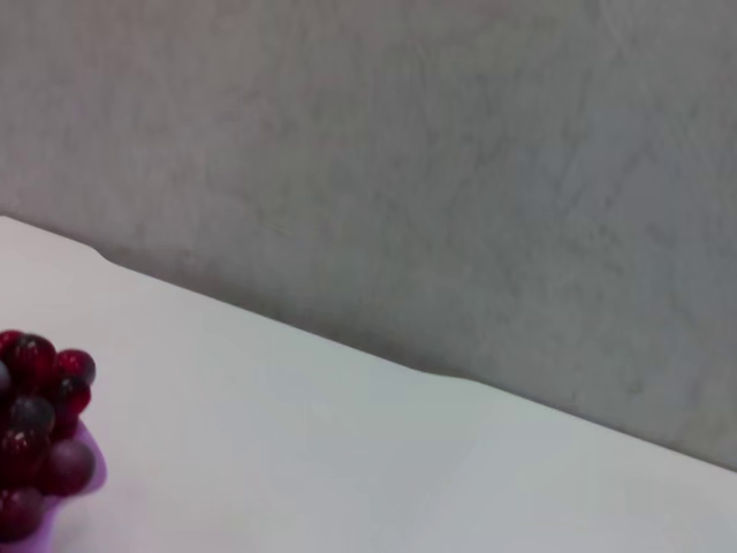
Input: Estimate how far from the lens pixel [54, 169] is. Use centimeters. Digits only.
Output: 73.2
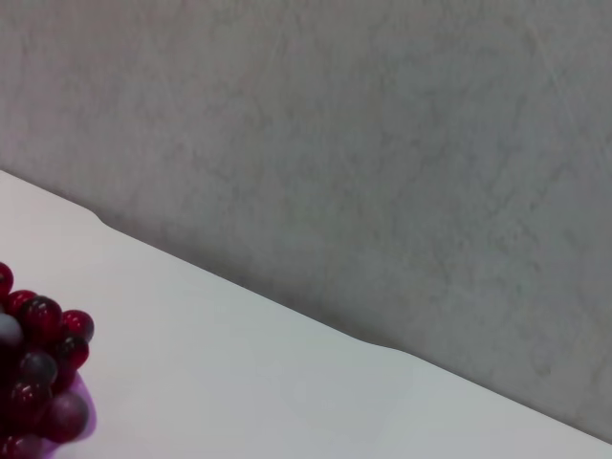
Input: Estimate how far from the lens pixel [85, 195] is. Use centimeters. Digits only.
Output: 73.2
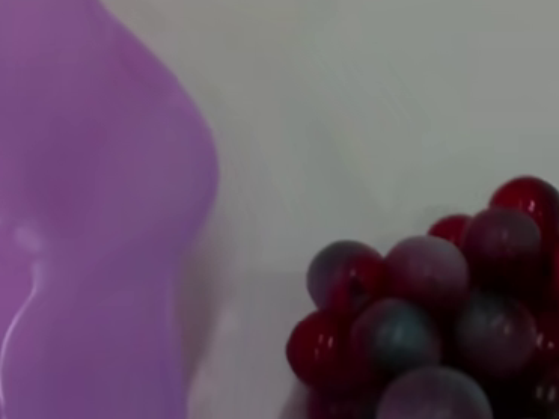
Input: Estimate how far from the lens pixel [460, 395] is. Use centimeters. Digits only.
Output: 17.1
